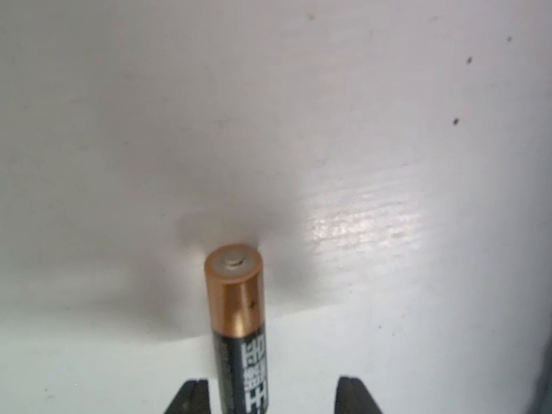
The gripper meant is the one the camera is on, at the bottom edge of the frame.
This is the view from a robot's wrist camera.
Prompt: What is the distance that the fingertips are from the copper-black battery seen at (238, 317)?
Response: The copper-black battery seen at (238, 317) is 2.4 cm away.

